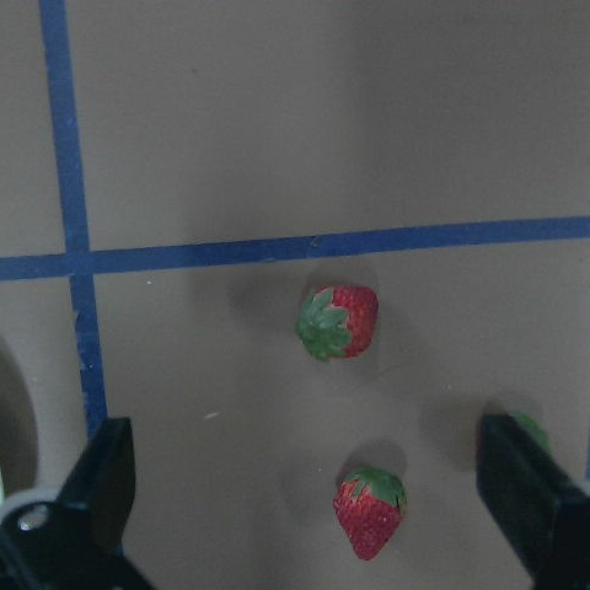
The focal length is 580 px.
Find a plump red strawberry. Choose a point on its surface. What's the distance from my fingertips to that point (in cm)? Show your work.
Where the fingertips would meet: pixel (304, 432), depth ≈ 15.9 cm
Plump red strawberry: pixel (369, 503), depth ≈ 24.8 cm
Forward = object depth − fingertip depth = 24.8 − 15.9 = 8.9 cm
Right of the fingertips ≈ 3.4 cm
Down from the fingertips ≈ 5.2 cm
Total distance = √(forward² + right² + down²) = √(8.9² + 3.4² + 5.2²) = 10.9 cm
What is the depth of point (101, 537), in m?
0.117
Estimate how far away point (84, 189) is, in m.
0.235
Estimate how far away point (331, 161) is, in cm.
24.2
